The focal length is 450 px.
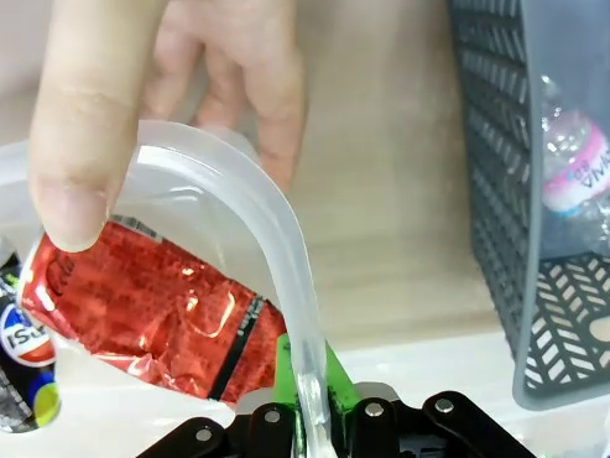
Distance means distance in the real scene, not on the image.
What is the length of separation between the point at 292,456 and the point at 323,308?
228mm

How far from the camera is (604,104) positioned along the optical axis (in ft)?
0.806

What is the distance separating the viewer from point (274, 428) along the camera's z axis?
10.6 cm

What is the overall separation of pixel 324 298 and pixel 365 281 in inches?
1.28

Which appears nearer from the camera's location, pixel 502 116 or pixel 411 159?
pixel 502 116

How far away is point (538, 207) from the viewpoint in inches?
5.99

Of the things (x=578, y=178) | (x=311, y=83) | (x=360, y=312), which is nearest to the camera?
(x=578, y=178)

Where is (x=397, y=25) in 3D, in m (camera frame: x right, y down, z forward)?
(0.052, -0.116, 0.235)

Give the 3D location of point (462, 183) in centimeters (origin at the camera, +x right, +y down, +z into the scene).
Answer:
(10.1, -3.0, 27.9)

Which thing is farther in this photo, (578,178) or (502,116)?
(578,178)

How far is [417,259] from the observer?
30.6 centimetres

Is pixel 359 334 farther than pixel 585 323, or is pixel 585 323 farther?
pixel 359 334

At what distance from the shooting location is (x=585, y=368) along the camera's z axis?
21.0 cm

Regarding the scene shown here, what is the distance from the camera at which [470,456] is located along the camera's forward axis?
0.311ft

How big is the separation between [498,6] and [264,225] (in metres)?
0.122

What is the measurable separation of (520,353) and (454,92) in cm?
15.3

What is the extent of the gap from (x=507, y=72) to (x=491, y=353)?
0.263 metres

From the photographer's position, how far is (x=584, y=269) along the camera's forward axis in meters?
0.281

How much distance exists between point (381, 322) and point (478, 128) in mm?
167

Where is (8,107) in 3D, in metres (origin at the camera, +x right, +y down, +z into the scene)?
(-0.205, -0.088, 0.258)

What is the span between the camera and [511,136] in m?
0.169

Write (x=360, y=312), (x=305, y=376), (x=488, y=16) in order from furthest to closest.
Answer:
(x=360, y=312) → (x=488, y=16) → (x=305, y=376)

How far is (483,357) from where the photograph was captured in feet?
1.142
